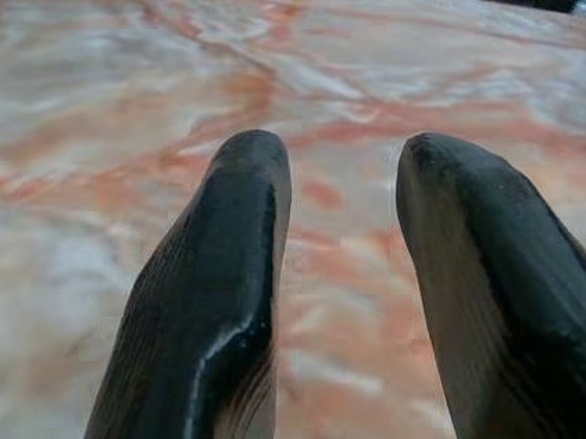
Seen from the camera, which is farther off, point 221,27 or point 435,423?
point 221,27
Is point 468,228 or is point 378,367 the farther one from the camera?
point 378,367
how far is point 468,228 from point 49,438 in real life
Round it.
6 inches
